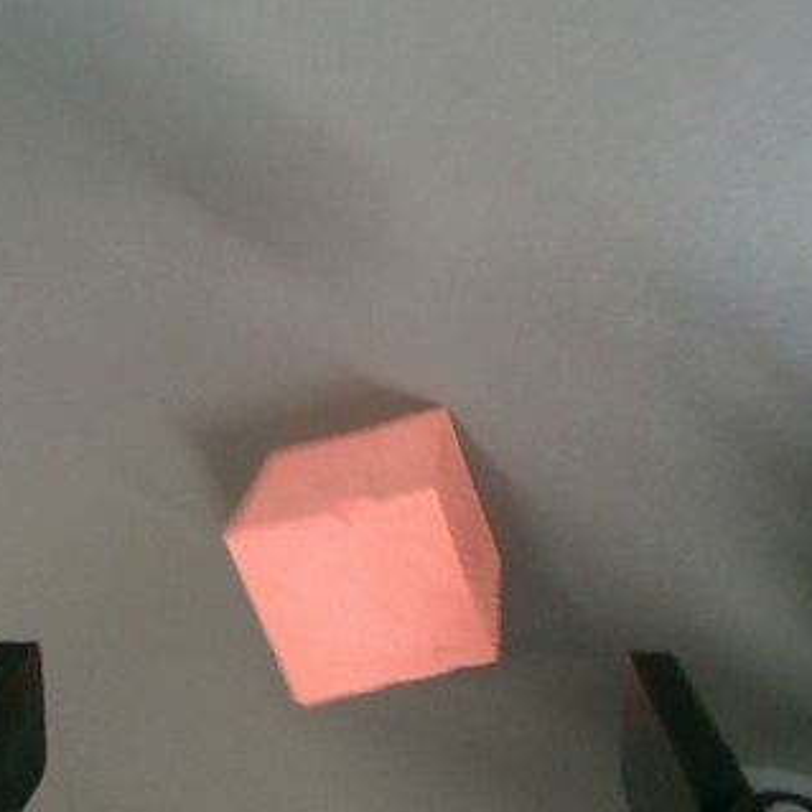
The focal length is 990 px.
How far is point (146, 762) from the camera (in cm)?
37.5
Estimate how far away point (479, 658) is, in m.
0.270
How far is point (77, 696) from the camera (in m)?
0.369
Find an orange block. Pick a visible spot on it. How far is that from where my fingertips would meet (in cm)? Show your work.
Where the fingertips would meet: pixel (335, 707), depth: about 16.4 cm
Orange block: pixel (357, 538), depth: about 26.5 cm
Ahead = object depth - fingertip depth = 26.5 - 16.4 = 10.1 cm
Right of the fingertips: about 0.0 cm
Down from the fingertips: about -0.7 cm
Distance = sqrt(ahead^2 + right^2 + down^2) = sqrt(10.1^2 + 0.0^2 + (-0.7)^2) = 10.1 cm
